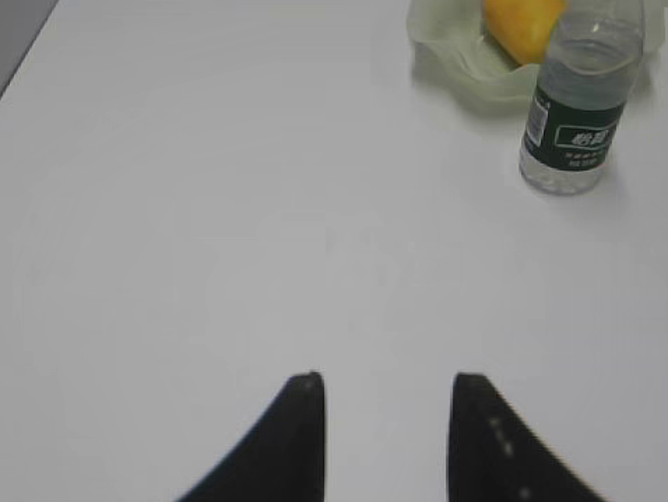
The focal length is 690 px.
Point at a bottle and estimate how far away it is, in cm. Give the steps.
Location: (596, 46)
Opposite edges: (548, 46), (637, 73)
Size in the image = √((637 − 548)² + (73 − 46)²) = 93 px
Physical size ≈ 5.4 cm
Depth = focal length × physical size / size in the image = 690 × 5.4 / 93 = 40.1 cm
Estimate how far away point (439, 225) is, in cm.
45.9
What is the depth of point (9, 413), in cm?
36.7
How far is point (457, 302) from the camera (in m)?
0.417
